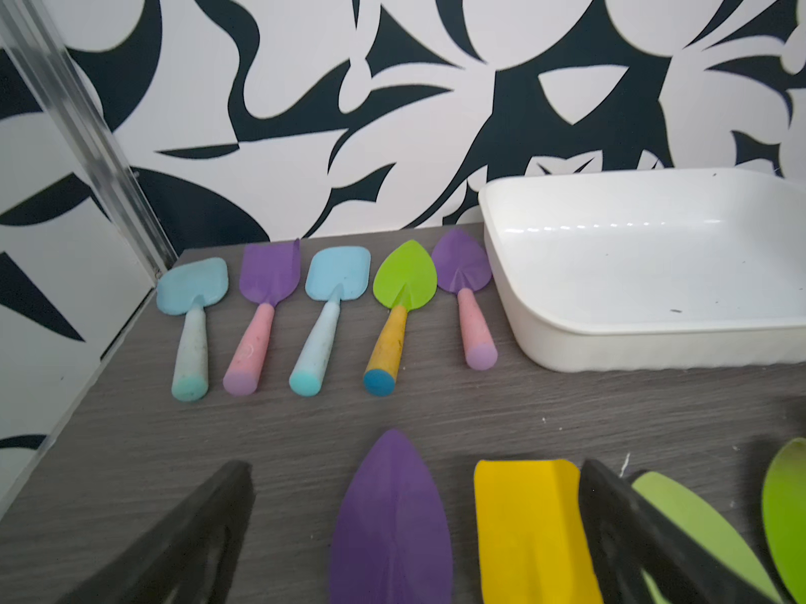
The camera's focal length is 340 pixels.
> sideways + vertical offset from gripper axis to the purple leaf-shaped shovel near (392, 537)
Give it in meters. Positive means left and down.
[0.009, 0.126]
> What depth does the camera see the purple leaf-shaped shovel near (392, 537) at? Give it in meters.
0.201
